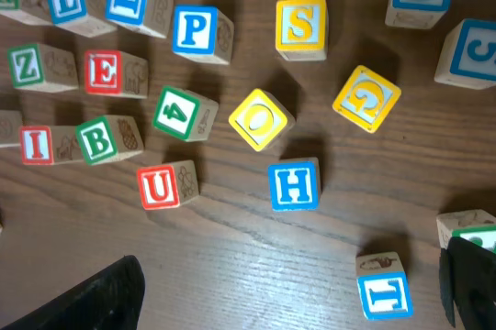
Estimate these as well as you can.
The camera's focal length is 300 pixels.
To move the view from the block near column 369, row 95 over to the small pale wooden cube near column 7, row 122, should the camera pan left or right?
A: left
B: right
A: left
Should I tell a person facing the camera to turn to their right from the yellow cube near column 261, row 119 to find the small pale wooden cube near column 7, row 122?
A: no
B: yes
B: yes
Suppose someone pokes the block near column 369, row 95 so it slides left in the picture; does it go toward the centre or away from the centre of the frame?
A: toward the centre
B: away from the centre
A: toward the centre
